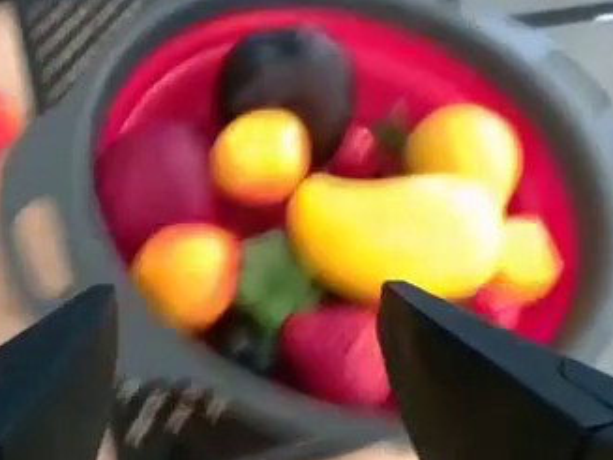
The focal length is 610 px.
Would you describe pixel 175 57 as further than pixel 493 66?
No

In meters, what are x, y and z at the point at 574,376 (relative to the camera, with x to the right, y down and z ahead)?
(0.030, 0.017, 0.077)

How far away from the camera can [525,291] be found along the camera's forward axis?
22.3 centimetres

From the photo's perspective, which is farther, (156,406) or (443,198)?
(156,406)

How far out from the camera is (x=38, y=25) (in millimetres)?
321

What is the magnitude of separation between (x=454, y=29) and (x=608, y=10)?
2.235 m

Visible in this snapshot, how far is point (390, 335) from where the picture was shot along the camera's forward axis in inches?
4.12

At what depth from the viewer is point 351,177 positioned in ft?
0.862

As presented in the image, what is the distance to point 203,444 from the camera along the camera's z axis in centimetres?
23.5

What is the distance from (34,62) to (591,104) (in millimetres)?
266

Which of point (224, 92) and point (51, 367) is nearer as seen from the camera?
point (51, 367)

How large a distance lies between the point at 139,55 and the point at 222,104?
42mm

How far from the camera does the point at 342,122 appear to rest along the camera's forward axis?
231mm

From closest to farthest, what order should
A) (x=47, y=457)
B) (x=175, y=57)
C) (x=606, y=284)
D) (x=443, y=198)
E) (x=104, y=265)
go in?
(x=47, y=457) → (x=104, y=265) → (x=443, y=198) → (x=606, y=284) → (x=175, y=57)

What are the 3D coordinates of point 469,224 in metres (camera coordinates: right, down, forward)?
(0.047, -0.002, 0.194)

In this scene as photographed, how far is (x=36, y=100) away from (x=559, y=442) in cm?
29.8

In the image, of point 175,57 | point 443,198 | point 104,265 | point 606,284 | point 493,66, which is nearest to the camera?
point 104,265

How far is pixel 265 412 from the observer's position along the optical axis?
0.167 meters

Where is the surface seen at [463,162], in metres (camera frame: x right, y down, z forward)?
(0.059, -0.026, 0.247)

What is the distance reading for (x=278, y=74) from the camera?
0.222 metres

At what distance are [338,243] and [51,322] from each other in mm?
118

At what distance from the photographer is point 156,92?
0.245 m

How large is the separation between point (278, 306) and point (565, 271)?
115mm
